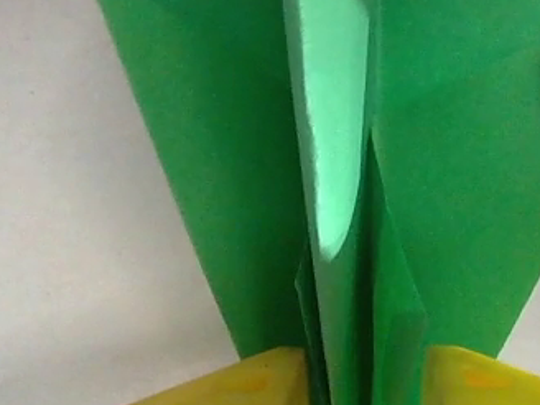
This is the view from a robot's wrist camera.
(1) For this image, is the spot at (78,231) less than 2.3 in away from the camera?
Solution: No
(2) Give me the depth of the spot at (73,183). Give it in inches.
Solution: About 4.4 in.
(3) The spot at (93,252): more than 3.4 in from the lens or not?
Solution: Yes
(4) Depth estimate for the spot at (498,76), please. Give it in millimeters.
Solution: Maybe 91 mm.
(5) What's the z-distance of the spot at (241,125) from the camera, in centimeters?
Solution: Roughly 8.4 cm.
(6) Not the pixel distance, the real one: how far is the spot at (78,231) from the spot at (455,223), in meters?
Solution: Straight line: 0.062 m.
